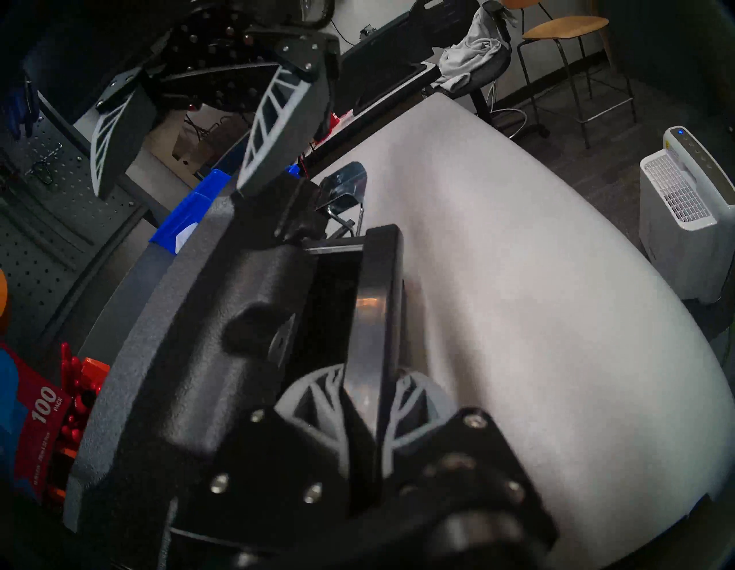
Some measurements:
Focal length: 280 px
1. How much farther than the point at <192, 202> is the point at <601, 150> from the camera?
A: 129.7 cm
B: 49.7 cm
C: 80.3 cm
C
2. Estimate the camera's range to the point at <213, 251>.
A: 56.2 cm
B: 26.5 cm
C: 5.9 cm
D: 12.5 cm
D
3. Say which is more distant from the camera: the point at <182, 198> or the point at <572, 531>.
A: the point at <182, 198>
B: the point at <572, 531>
A
4. i need the depth for the point at <599, 476>
A: 10.5 cm
B: 5.2 cm
A
5. From where this photo was taken, how far away is the point at <542, 250>?
A: 74.0 cm
B: 38.3 cm
C: 10.3 cm
D: 19.8 cm
D
